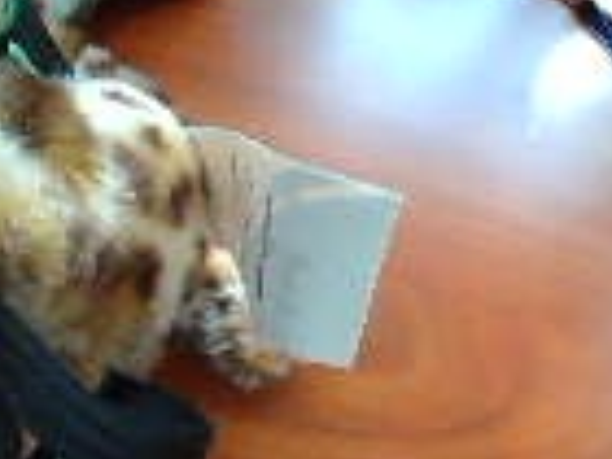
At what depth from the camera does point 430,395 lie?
8.0cm

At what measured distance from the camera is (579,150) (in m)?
0.126

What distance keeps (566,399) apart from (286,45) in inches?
6.78

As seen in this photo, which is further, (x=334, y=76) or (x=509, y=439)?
(x=334, y=76)

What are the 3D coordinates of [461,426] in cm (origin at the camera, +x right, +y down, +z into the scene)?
(4.2, 5.7, 7.6)

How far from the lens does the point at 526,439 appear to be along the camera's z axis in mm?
73

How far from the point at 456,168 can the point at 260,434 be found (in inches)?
4.19

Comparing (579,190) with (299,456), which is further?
(579,190)

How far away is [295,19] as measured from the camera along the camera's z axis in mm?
139

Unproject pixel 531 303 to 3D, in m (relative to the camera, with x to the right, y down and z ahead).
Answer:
(0.076, 0.024, 0.093)

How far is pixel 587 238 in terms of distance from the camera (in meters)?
0.107

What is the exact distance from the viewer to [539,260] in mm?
100

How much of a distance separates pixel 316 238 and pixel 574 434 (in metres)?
0.112

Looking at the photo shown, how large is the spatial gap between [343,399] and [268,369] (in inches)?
0.87

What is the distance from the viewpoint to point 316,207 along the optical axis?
9.4cm

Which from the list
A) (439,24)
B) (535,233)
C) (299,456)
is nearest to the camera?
(299,456)

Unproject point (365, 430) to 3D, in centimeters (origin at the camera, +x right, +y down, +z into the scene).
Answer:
(1.3, 5.3, 7.6)

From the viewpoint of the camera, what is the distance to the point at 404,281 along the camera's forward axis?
0.094 metres

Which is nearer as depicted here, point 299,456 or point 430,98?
point 299,456

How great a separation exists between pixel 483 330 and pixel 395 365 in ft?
0.104

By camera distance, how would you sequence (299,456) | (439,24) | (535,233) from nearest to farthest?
1. (299,456)
2. (535,233)
3. (439,24)

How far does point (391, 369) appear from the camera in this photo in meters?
0.083

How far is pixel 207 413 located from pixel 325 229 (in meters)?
0.057
